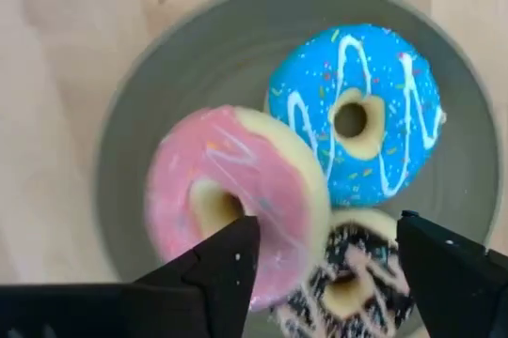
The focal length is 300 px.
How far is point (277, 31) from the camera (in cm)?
14.6
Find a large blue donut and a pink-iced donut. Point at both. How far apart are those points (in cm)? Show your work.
Large blue donut: at (358, 56), depth ≈ 13.0 cm
Pink-iced donut: at (235, 168), depth ≈ 11.1 cm
Gap across the image ≈ 6.9 cm
Depth gap = 13.0 − 11.1 = 1.9 cm
Total distance = √(gap across the image² + depth gap²) = √(6.9² + 1.9²) = 7.2 cm
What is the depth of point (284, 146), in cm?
10.9
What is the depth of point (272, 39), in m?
0.147
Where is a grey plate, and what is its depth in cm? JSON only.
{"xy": [206, 67], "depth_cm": 14.6}
